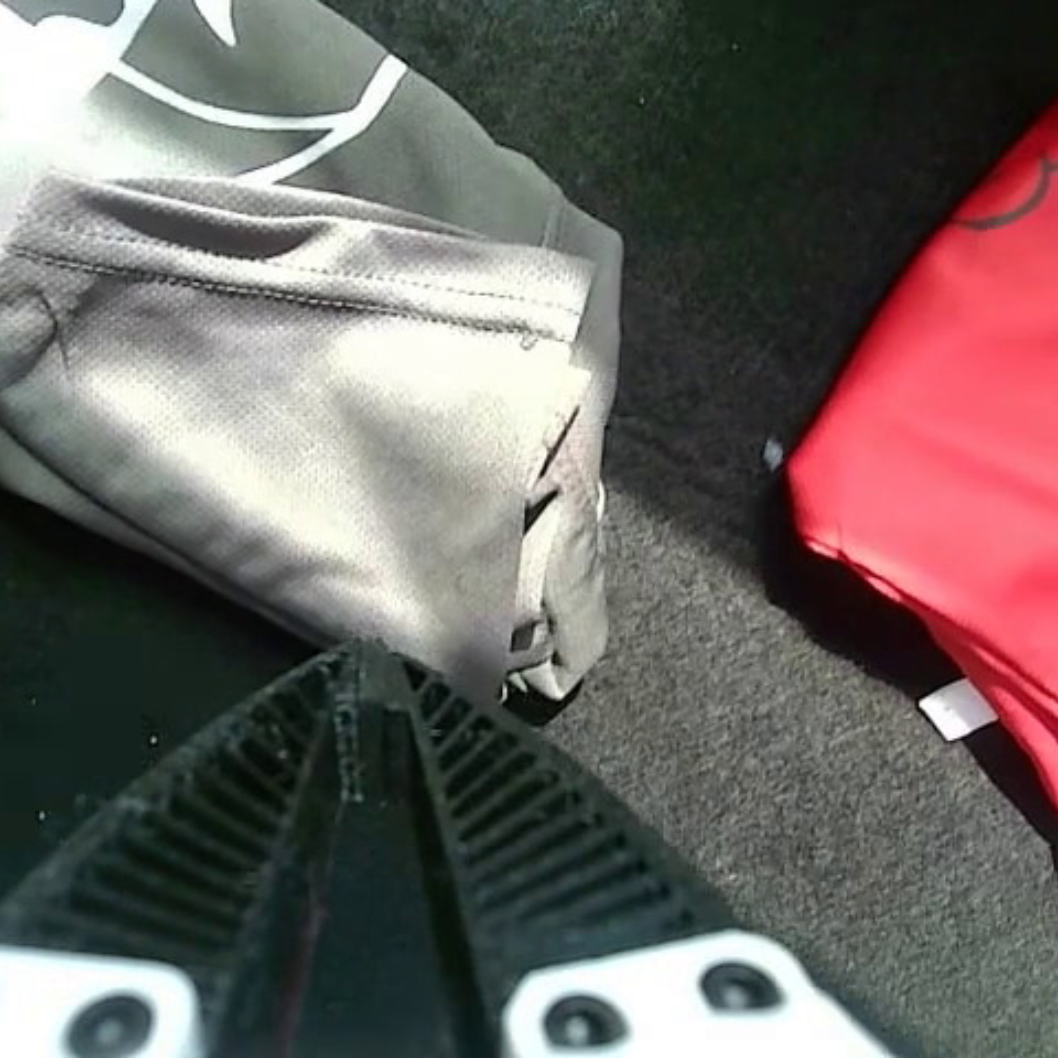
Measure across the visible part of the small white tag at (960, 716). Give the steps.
Physical size ≈ 1.5 cm
Edges: (943, 686), (970, 734)
Size in pixels = √((970 - 943)² + (734 - 686)²) = 55 px
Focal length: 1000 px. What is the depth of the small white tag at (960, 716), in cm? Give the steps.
Depth = focal length × physical size / size in pixels = 1000 × 1.5 / 55 = 27.3 cm
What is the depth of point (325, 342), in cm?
21.5
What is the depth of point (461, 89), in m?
0.245
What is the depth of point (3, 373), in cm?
20.4
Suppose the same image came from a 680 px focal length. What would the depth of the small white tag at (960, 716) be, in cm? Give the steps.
Depth = focal length × physical size / size in pixels = 680 × 1.5 / 55 = 18.5 cm
